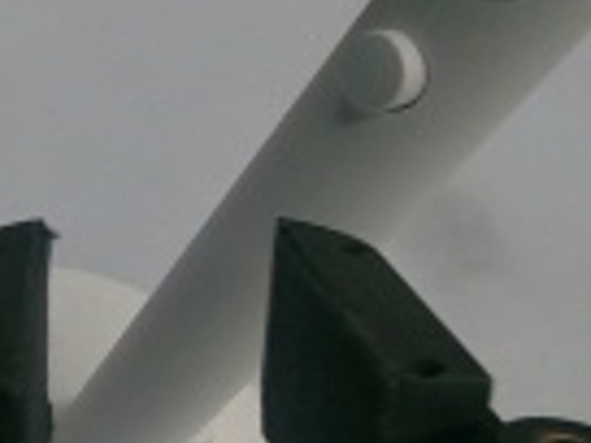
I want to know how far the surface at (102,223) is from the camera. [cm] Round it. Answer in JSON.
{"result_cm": 27}

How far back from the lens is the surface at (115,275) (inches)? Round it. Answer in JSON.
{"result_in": 10}

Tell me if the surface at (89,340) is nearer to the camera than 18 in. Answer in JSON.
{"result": true}

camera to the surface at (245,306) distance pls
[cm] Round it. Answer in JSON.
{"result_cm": 14}

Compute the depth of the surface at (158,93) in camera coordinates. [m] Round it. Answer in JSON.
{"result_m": 0.33}

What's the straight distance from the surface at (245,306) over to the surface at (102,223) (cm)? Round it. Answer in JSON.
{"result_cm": 15}

